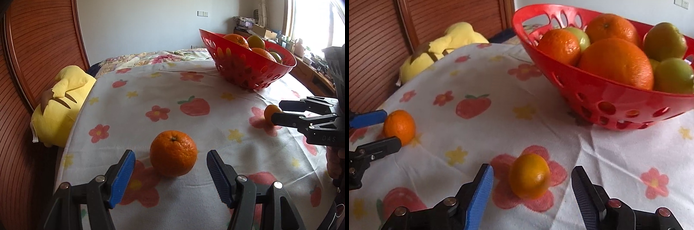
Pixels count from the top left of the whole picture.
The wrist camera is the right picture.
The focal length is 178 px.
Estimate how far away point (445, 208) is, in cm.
6.7
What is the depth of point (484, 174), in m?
0.10
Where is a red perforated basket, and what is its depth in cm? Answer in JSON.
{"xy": [617, 101], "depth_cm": 10.5}
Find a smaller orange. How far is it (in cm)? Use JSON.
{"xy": [529, 175], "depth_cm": 11.8}
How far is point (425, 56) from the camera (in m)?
0.48
